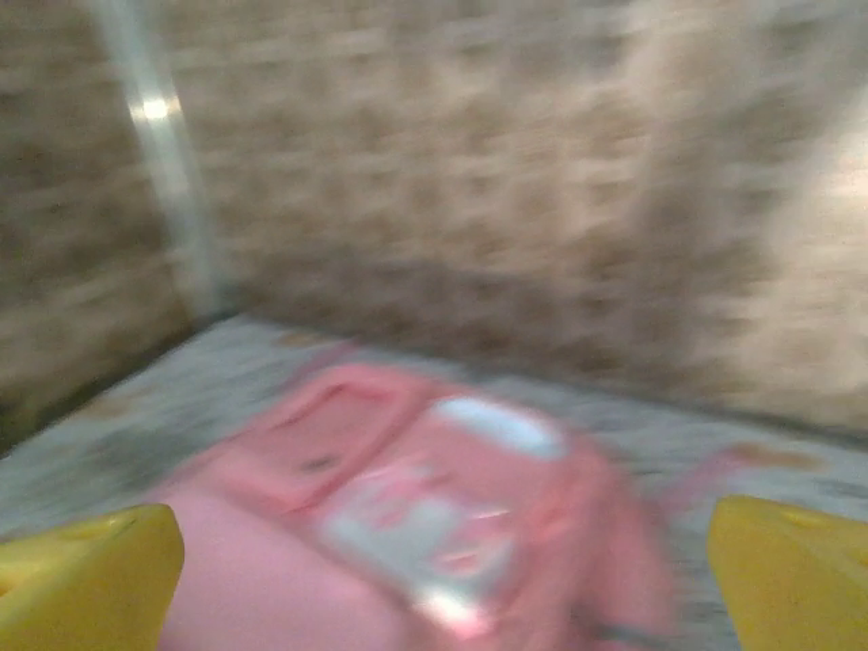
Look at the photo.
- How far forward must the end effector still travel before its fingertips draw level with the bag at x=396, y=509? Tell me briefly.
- Around 0.18 m to go.
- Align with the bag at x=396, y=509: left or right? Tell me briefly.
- Should be left.
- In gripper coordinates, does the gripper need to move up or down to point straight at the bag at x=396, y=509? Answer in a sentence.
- It's down.
